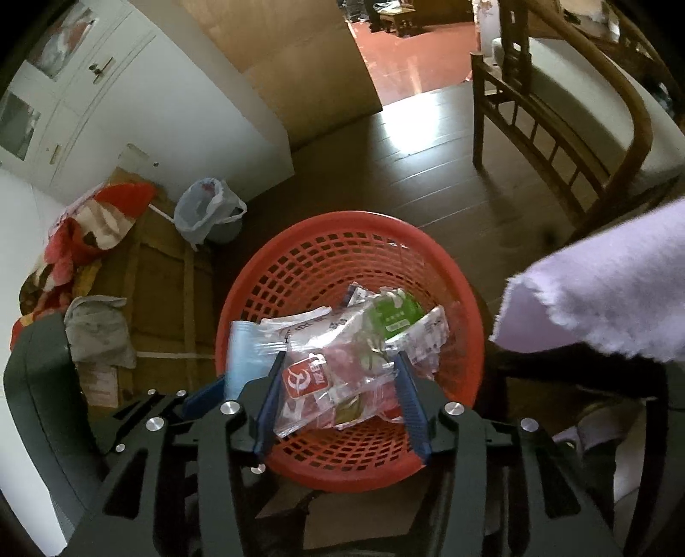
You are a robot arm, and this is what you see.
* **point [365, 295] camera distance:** 279 millimeters
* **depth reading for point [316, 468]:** 164 millimeters
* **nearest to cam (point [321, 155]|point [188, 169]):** Point [188, 169]
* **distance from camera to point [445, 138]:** 865 millimeters
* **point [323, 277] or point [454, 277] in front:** Point [454, 277]
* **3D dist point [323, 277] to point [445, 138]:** 944 millimeters
